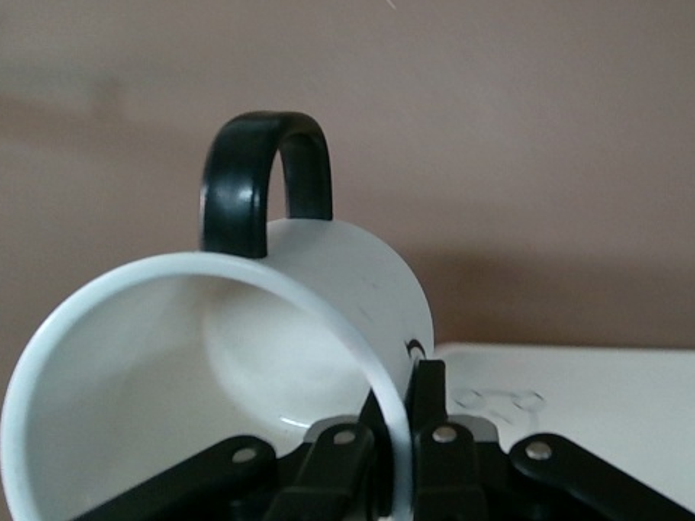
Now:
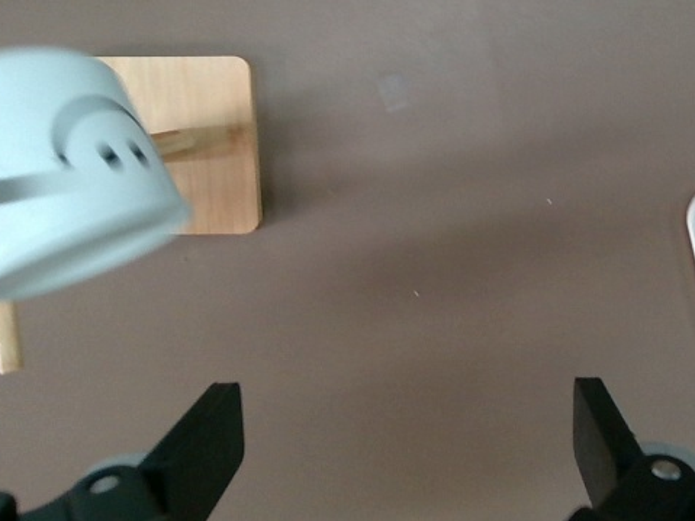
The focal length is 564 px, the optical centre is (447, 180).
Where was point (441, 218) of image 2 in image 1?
[100, 256]
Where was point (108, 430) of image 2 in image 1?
out of view
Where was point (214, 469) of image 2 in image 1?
on the gripper
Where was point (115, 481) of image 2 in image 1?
on the gripper
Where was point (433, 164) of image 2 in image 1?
[110, 185]
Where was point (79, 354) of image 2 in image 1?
out of view
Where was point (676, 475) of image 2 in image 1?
on the gripper
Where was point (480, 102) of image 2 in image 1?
[189, 127]
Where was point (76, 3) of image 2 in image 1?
out of view
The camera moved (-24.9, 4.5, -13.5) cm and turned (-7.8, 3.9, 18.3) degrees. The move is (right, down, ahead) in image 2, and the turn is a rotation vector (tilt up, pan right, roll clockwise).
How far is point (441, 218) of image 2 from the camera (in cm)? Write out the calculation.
In image 1: (100, 256)
Lens distortion: small
Without the rotation = (100, 256) rotated by (7.8, -3.9, -18.3) degrees = (85, 295)
Parallax in x = 85 - 441 = -356 px
Pixels from centre = 85 - 447 = -362 px
Depth = (focal length * move right - pixels from centre * move ahead) / parallax = (564 * (-24.9) - (-362) * (-13.5)) / (-356) = (-14043.6 - 4887) / (-356) = -18930.6 / (-356) = 53.2 cm
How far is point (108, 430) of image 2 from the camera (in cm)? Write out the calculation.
In image 1: out of view, so can't triangulate
Depth by eye ≈ 55.4 cm
